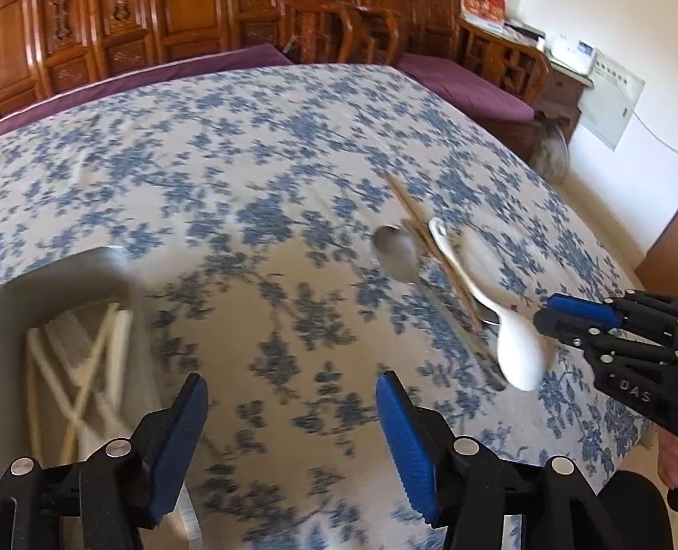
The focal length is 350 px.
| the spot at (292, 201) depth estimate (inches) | 13.1 |
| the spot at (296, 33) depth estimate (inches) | 38.0 |
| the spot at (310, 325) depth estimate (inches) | 9.7 |
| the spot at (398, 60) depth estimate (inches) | 30.7 |
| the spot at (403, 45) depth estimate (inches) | 29.1 |
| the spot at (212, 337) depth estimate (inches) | 9.0 |
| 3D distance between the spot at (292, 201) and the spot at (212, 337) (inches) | 6.3 |
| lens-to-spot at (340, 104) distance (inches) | 20.0 |
